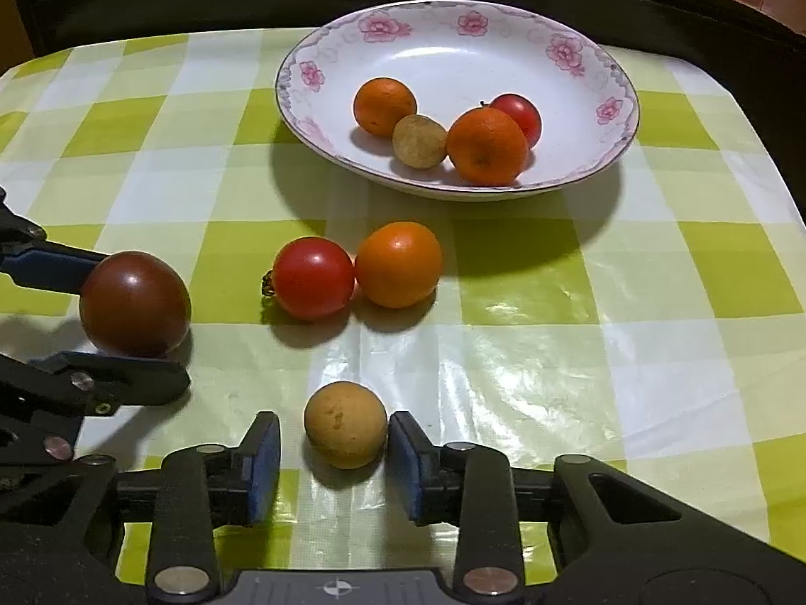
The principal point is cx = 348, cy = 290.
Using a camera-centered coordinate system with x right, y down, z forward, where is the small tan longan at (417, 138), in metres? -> (0.032, -0.068, 0.216)
